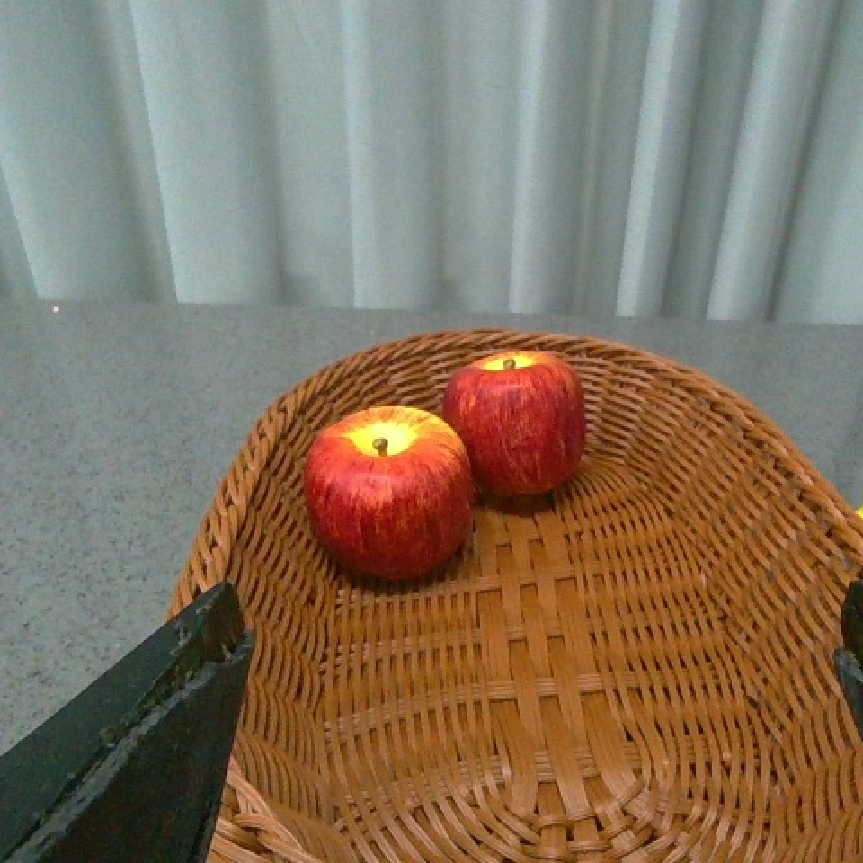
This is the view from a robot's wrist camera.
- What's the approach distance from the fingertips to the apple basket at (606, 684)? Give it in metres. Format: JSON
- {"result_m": 0.107}
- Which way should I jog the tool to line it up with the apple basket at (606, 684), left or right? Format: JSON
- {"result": "right"}
